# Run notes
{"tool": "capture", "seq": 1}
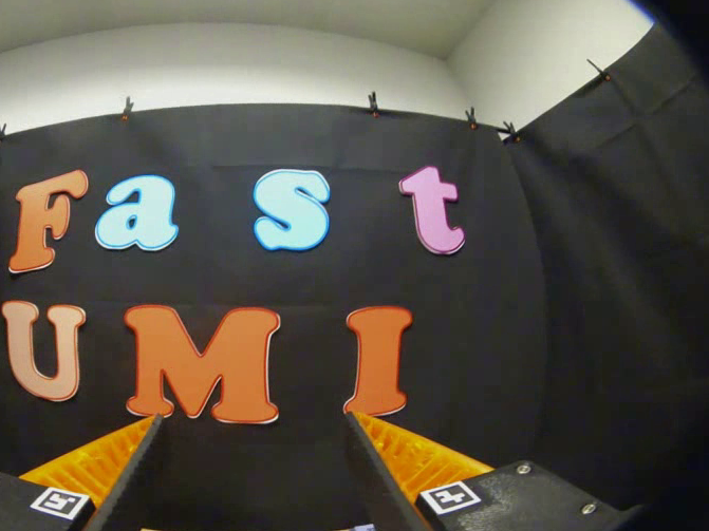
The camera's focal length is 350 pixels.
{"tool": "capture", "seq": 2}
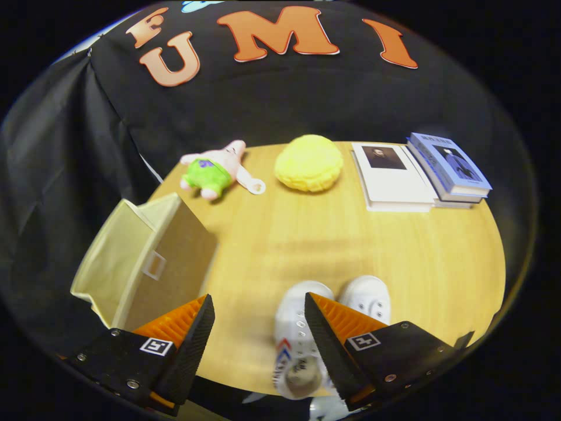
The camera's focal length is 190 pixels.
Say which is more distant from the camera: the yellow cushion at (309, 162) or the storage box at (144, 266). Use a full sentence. Between the yellow cushion at (309, 162) and the storage box at (144, 266), the object deeper in the scene is the yellow cushion.
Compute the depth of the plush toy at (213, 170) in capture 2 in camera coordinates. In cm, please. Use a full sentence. From where the picture was taken, the plush toy at (213, 170) in capture 2 is about 45.3cm away.
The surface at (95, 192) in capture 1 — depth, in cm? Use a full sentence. From the lens, the surface at (95, 192) in capture 1 is about 74.6cm away.
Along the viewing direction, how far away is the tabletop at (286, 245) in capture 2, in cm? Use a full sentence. The camera sees the tabletop at (286, 245) in capture 2 at a depth of 36.8cm.
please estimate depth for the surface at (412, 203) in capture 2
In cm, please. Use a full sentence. As far as I can tell, the surface at (412, 203) in capture 2 is 35.2cm from the camera.
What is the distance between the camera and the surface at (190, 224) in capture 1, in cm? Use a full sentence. The camera sees the surface at (190, 224) in capture 1 at a depth of 79.8cm.
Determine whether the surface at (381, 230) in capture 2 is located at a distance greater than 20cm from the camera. Yes
